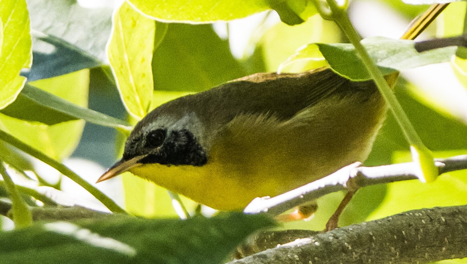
real length of the bird seen at (259,135)?
=> Around 10.8 cm, longest side.
Not the length, the width: how wide is the bird seen at (259,135)?
=> Maybe 4.8 cm.
